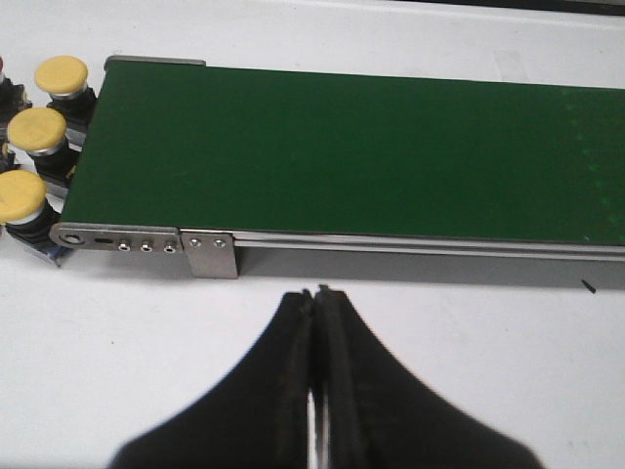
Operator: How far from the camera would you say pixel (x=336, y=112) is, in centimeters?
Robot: 37.1 centimeters
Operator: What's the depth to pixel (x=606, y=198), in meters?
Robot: 0.346 meters
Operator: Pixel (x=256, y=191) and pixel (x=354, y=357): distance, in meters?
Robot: 0.255 meters
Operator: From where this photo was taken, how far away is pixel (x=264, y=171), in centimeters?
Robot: 33.8 centimeters
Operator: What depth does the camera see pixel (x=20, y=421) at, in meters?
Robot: 0.310 meters
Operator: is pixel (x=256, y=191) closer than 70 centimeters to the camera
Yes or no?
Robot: Yes
